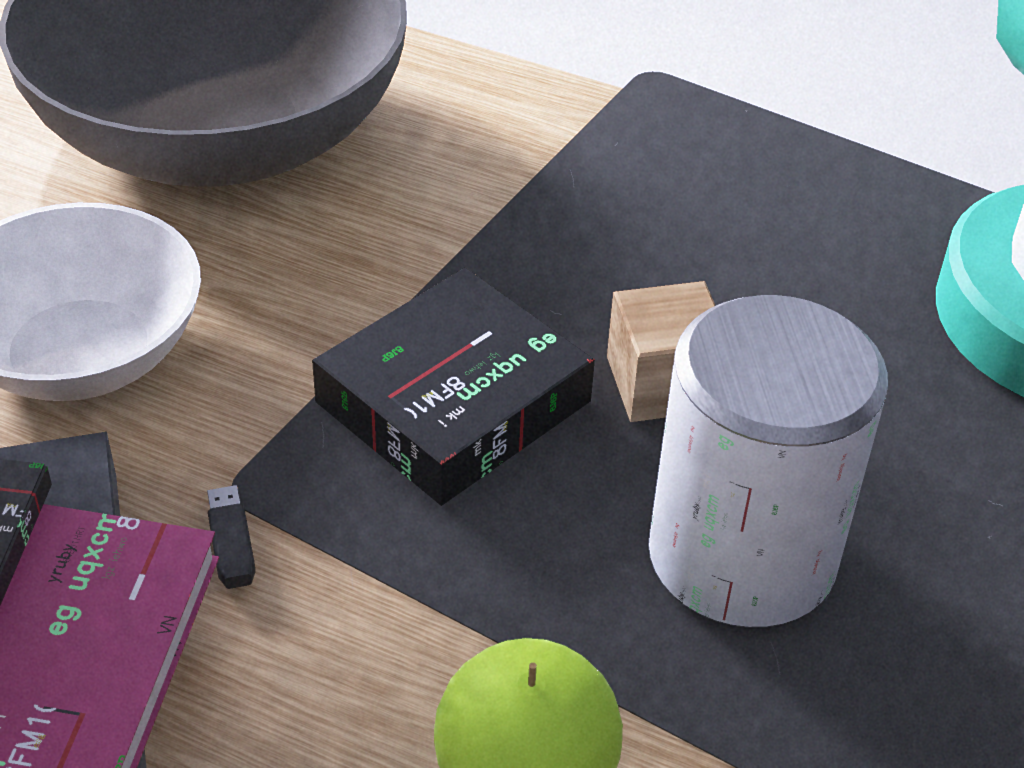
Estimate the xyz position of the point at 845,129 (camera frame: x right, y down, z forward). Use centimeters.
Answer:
(44.2, -33.7, 215.8)

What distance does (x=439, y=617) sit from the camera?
62.0cm

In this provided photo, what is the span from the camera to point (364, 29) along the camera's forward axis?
84.2cm

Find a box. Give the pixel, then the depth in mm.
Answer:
(453, 383), 669 mm

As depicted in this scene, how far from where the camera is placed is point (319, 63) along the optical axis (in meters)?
0.855

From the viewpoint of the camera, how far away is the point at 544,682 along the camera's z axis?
1.739ft

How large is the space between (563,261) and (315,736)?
0.277m

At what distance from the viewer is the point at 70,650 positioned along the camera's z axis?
0.552 meters

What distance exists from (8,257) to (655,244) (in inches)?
11.69

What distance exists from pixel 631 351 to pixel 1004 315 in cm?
16.3

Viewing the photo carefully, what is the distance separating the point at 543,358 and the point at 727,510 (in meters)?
0.137

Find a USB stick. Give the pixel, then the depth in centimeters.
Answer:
(231,537), 63.0 centimeters

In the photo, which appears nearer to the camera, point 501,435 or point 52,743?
point 52,743

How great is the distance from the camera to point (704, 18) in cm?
233.8

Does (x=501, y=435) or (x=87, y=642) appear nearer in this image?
(x=87, y=642)

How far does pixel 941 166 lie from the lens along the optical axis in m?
2.108

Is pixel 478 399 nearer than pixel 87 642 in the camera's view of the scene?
No

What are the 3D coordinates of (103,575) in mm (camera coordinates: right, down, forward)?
(-144, 68, 575)

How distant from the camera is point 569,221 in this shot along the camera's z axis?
787mm
